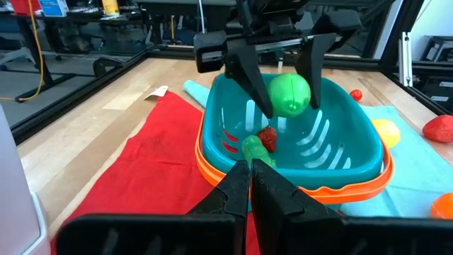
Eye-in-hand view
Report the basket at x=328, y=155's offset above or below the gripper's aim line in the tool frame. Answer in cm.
7.3 centimetres down
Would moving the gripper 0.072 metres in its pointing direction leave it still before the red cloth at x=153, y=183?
yes
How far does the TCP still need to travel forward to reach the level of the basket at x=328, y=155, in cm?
16.4 centimetres
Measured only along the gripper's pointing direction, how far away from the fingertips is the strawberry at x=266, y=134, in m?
0.211 metres
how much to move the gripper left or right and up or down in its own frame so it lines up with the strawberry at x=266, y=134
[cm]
4.3 centimetres to the right and 6.3 centimetres down
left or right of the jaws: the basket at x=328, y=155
right
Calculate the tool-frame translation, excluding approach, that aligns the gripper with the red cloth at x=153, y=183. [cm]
10.0 centimetres to the left and 9.6 centimetres down
